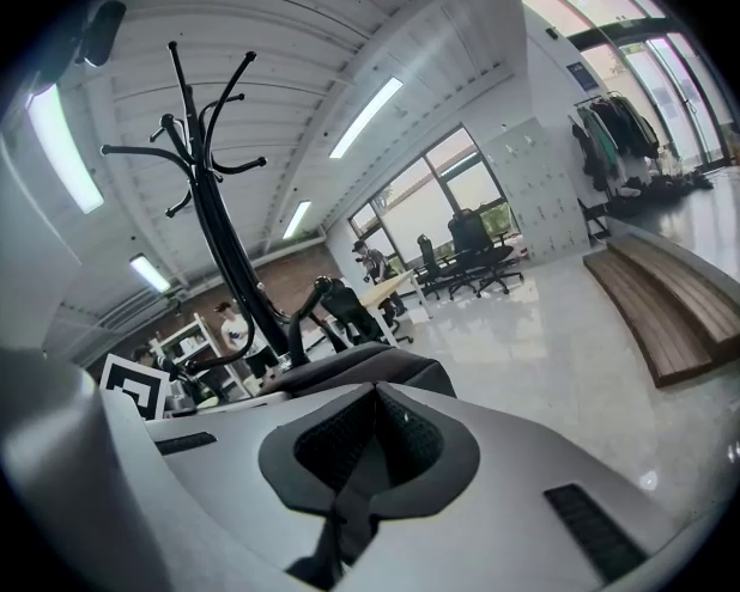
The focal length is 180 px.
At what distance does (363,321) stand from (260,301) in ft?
5.44

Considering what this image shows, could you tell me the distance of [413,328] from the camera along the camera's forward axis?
2486 millimetres

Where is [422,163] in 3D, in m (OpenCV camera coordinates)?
(0.993, -2.568, 2.948)

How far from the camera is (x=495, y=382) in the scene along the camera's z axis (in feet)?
3.33

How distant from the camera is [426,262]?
309.8cm

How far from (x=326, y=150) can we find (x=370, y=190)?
6.003 ft

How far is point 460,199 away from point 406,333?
259.8 centimetres

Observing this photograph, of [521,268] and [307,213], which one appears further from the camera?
[307,213]

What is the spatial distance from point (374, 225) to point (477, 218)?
2714 millimetres

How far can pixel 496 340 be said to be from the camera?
1359mm

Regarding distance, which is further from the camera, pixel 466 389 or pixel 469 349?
pixel 469 349

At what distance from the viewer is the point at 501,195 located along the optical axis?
93.36 inches

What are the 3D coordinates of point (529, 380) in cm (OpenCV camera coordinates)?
(99.5, 53.3, 83.8)

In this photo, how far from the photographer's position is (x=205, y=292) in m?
3.12

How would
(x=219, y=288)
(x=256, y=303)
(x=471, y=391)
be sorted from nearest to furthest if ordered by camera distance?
(x=256, y=303)
(x=471, y=391)
(x=219, y=288)

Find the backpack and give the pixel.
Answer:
[361,364]

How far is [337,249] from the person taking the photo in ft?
17.09

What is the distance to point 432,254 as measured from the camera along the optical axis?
119.75 inches
